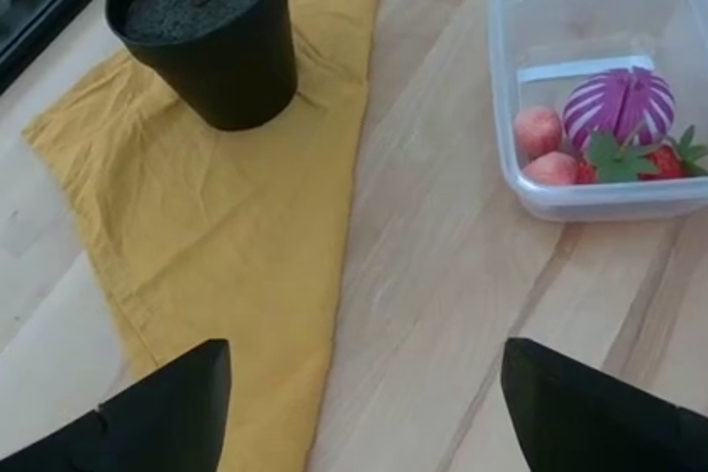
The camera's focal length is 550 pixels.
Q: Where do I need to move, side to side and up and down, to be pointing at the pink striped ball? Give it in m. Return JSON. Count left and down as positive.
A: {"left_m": -0.149, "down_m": -0.044}
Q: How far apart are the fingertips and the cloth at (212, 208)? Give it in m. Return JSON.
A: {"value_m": 0.284}
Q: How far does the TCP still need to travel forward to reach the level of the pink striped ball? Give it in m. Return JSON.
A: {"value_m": 0.205}
